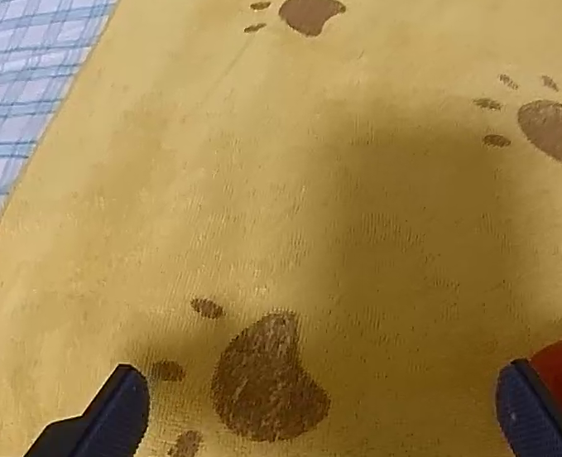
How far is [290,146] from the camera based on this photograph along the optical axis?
21.7cm

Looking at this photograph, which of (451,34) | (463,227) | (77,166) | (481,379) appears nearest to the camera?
(481,379)

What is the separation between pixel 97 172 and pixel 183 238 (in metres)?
0.062

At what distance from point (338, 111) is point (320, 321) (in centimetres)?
10.5

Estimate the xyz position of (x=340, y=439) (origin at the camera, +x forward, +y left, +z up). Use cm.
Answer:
(14.5, -1.7, -6.4)

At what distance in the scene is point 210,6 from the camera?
0.976 feet

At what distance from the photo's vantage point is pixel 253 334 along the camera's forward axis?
6.56 inches

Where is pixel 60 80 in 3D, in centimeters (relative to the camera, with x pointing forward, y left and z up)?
(28.6, 13.7, 9.1)

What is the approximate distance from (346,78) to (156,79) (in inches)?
3.96

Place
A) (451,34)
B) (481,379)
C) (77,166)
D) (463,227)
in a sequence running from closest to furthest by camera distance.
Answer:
(481,379), (463,227), (77,166), (451,34)

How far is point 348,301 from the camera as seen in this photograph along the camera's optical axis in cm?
17.1

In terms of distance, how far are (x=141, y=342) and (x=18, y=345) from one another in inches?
2.07

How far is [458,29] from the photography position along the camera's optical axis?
0.262 m

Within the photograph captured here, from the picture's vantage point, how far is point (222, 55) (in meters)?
0.264

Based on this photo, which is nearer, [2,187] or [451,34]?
[2,187]

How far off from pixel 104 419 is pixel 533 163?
192 mm

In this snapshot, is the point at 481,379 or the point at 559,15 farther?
the point at 559,15

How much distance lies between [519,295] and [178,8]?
260 mm

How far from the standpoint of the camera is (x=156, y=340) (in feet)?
0.548

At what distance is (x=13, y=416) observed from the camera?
0.155m

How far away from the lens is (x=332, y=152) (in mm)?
213

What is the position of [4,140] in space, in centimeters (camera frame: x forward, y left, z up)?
(26.1, 16.1, 5.1)
